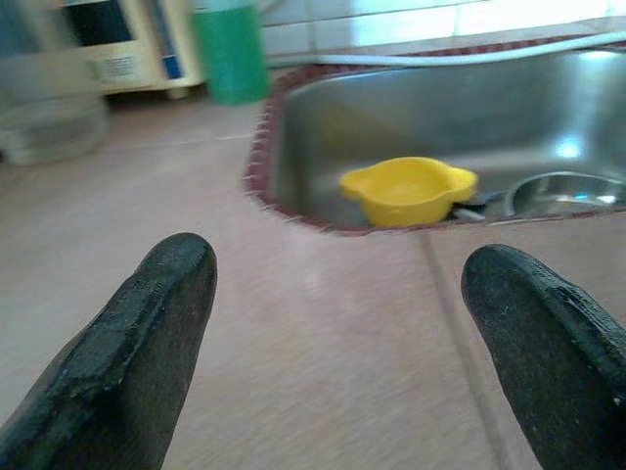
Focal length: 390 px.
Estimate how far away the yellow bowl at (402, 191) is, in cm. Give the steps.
Physical size ≈ 13.1 cm
Edge pixels: (351, 198), (476, 182)
Size in the image = √((476 − 351)² + (198 − 182)²) = 126 px
Distance from the camera = focal length × physical size ÷ size in the image = 390 × 13.1 ÷ 126 = 40.5 cm
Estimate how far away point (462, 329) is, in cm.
15.0
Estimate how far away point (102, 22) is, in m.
0.341
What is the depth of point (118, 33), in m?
0.347
